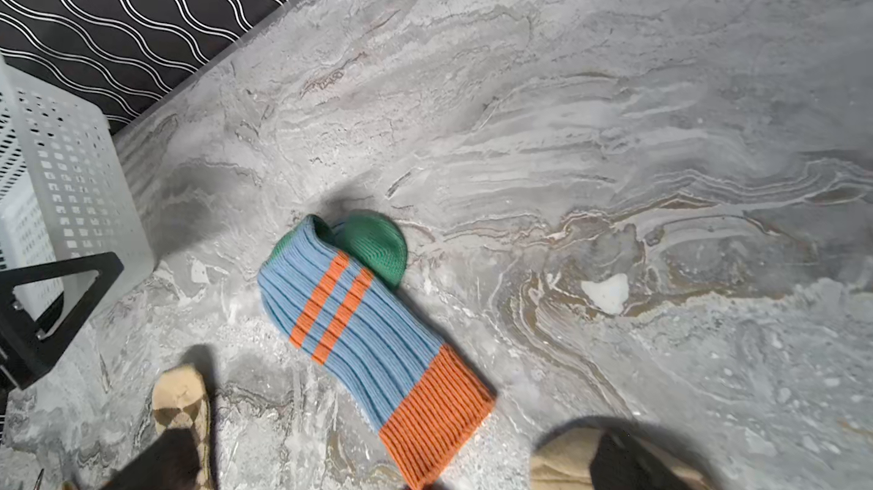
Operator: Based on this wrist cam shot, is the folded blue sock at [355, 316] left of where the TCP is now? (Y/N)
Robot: Y
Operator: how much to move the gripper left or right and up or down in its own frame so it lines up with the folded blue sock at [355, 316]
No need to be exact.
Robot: 1 inch left / 3 inches down
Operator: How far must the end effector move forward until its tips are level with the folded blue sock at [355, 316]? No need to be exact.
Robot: approx. 6 inches
